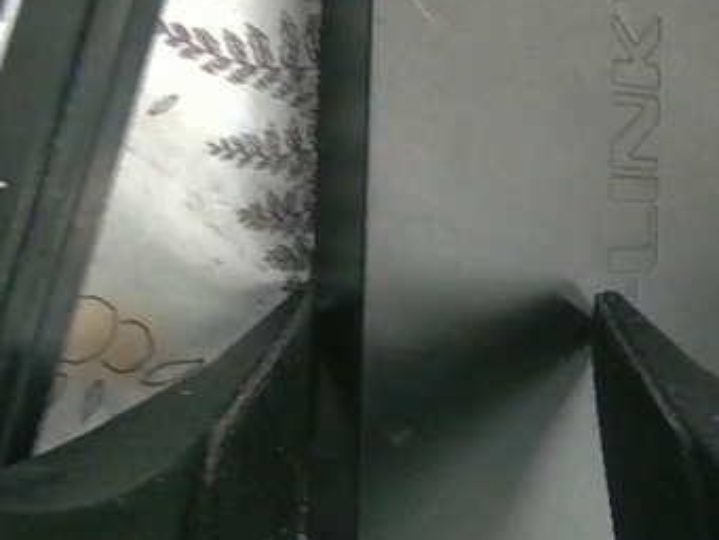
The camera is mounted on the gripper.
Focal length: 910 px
The real-world distance between the point at x=142, y=338 and the point at x=515, y=517 is approximately 0.066 m.
The range from the camera to the point at x=542, y=228 is 0.146 m.
Judging by eye, the point at x=658, y=441 is 0.092 m from the camera.
